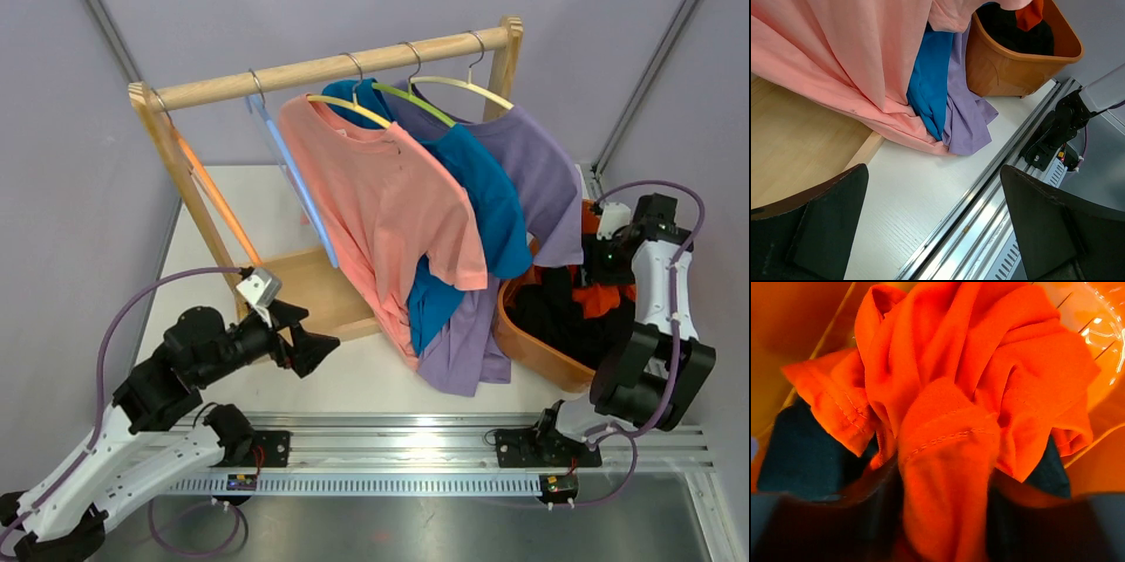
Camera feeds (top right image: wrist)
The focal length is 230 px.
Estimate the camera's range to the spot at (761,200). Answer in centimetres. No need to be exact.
34 centimetres.

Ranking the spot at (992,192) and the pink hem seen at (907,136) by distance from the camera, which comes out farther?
The spot at (992,192).

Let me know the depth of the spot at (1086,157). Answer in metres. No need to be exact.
0.60 metres.

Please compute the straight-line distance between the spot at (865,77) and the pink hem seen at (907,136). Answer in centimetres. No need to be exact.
12 centimetres.

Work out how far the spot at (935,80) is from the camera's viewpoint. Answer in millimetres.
412 millimetres.

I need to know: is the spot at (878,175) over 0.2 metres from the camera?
Yep.

